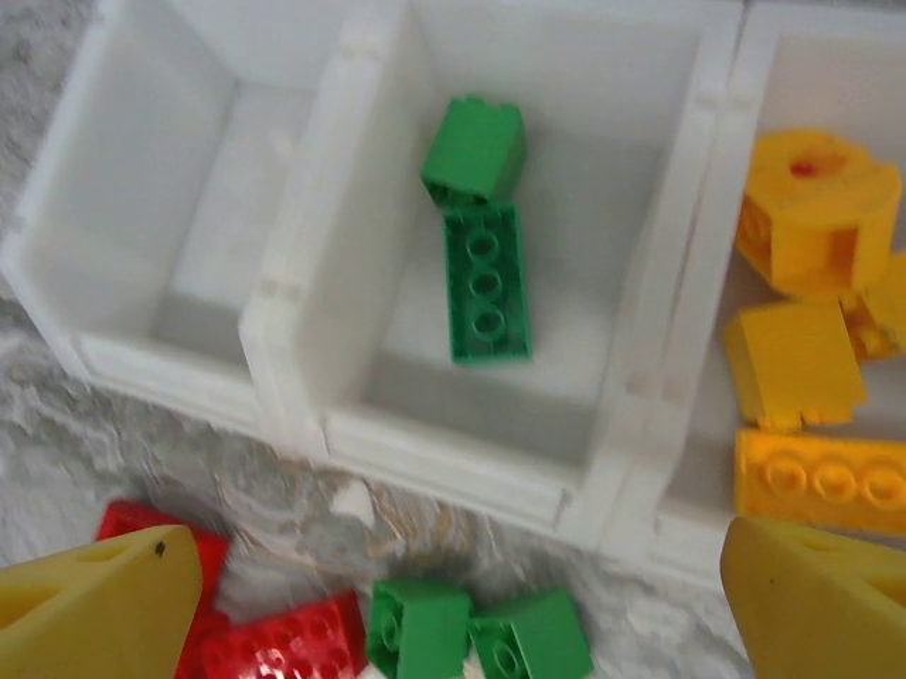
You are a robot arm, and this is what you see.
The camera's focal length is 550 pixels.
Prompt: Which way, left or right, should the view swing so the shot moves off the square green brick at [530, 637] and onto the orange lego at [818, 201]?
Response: right

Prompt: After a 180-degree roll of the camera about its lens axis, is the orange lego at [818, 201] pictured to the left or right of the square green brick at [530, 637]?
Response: left

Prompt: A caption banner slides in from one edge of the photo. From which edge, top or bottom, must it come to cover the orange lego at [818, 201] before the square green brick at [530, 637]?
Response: top

